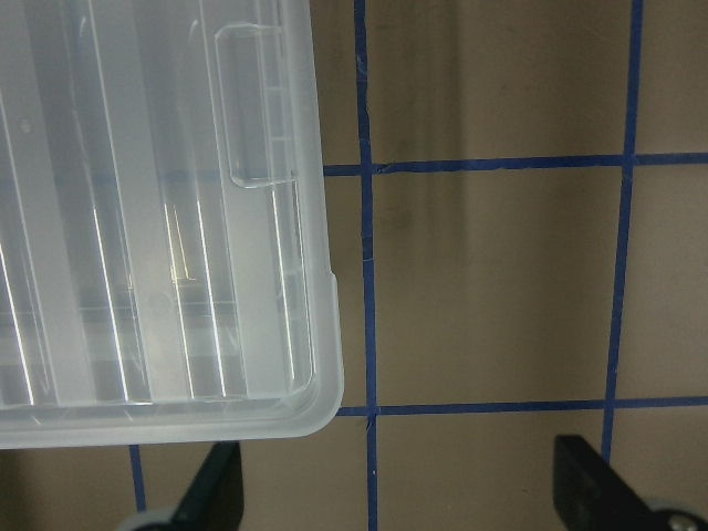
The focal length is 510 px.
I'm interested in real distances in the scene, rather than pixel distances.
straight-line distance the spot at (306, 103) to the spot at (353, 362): 27.5 cm
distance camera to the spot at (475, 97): 45.2 cm
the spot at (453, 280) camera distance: 48.5 cm
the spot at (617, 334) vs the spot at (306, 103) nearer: the spot at (306, 103)
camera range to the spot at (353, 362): 50.1 cm
